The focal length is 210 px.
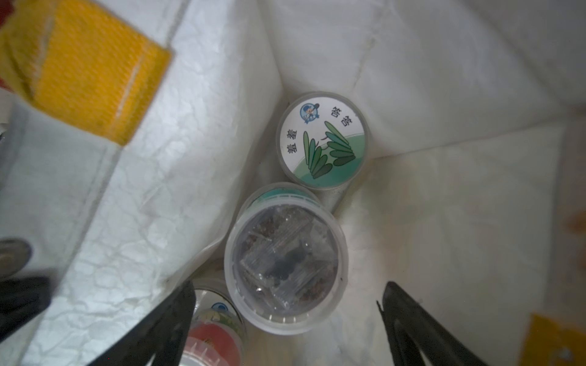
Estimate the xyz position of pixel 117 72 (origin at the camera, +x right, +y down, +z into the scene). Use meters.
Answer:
(-0.060, -0.035, 0.072)

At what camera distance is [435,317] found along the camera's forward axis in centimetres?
13.1

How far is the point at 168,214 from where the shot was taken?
11.3 cm

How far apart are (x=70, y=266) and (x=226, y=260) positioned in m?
0.068

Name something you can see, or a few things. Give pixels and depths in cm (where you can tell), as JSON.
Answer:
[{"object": "clear-lidded tub", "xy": [285, 263]}, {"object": "picture-lid jar", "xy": [321, 139], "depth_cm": 17.8}]

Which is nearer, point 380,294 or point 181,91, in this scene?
point 181,91

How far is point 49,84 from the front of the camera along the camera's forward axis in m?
0.065

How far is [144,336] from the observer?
0.211 feet

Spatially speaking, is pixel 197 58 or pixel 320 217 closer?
pixel 197 58

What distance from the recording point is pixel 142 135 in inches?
3.43

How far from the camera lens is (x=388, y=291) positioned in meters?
0.092

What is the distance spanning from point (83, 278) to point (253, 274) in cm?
8.0

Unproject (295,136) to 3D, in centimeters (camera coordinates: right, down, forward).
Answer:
(0.5, -3.6, 17.9)

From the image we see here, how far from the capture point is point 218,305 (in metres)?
0.163

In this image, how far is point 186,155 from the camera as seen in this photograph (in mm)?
101

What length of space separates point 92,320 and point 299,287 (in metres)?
0.107

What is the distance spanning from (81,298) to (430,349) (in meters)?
0.150

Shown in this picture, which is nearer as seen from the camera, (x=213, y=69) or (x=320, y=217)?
(x=213, y=69)
